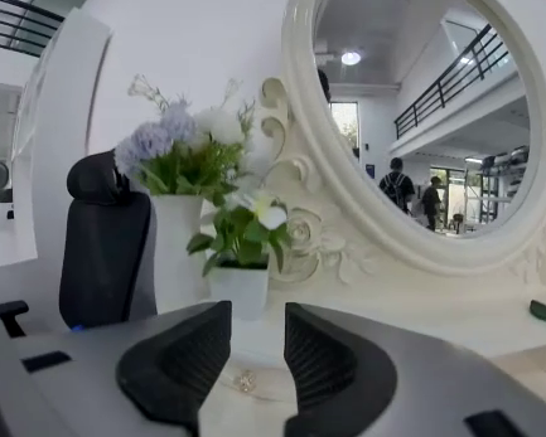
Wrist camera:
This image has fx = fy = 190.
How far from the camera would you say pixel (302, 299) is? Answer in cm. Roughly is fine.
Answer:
roughly 27 centimetres
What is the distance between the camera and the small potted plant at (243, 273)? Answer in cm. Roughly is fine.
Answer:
roughly 19 centimetres
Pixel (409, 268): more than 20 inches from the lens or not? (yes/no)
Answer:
no
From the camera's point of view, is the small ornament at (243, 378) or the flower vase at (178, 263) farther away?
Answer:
the flower vase
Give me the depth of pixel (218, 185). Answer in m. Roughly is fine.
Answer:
roughly 0.26 metres
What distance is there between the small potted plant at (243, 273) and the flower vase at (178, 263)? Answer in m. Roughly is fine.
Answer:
roughly 0.11 metres
